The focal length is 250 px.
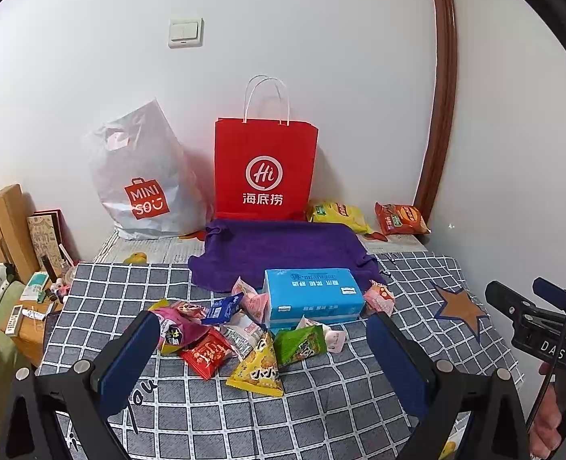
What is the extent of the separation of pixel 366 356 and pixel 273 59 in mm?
686

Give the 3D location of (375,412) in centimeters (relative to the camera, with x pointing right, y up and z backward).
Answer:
(13.2, -24.3, -25.2)

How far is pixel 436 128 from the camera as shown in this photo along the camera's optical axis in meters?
0.670

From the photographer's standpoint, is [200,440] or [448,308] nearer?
[200,440]

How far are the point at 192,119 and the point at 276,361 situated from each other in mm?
587

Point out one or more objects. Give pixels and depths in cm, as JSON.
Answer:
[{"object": "red paper bag", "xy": [266, 172], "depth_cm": 56.1}, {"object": "white plastic bag", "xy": [139, 180], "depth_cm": 45.9}, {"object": "blue tissue box", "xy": [310, 297], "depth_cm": 36.6}, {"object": "purple cloth", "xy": [280, 251], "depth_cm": 56.2}, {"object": "grey checked tablecloth", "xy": [308, 418], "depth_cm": 24.3}, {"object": "yellow triangular packet", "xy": [258, 370], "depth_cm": 26.8}]

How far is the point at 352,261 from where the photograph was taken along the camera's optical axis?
54.1 centimetres

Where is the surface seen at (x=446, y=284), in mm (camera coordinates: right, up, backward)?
(416, -129, -518)

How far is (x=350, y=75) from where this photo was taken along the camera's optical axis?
0.586 m

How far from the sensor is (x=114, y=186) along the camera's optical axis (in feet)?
1.506

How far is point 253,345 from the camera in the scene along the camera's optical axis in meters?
0.317

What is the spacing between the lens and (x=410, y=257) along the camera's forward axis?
1.953 feet

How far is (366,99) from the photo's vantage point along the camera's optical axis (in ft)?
2.063

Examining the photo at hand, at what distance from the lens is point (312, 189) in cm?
73.4

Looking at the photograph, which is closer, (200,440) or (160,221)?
(200,440)

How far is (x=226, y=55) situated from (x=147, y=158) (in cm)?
33.8

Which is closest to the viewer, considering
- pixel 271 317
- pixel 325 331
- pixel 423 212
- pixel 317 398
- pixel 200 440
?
pixel 200 440

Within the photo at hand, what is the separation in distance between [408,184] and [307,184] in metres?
0.442
